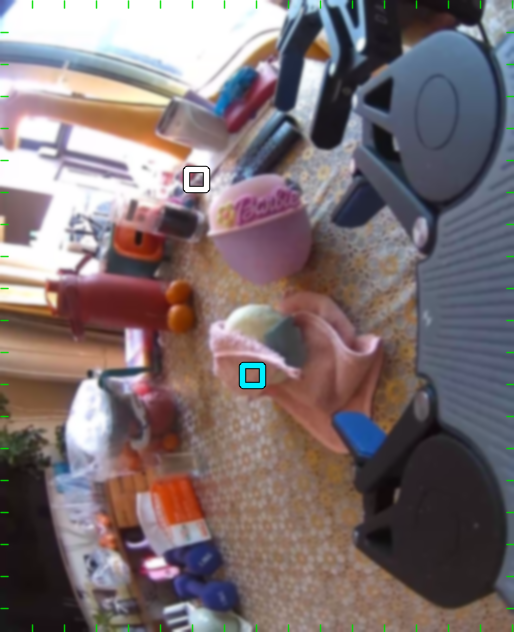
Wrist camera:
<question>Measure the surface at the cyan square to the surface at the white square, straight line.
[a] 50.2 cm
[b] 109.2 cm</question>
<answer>a</answer>
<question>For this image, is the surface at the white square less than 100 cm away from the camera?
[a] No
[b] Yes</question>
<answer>b</answer>
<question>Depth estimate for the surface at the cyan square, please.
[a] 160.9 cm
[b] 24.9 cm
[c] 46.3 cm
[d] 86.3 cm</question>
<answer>b</answer>
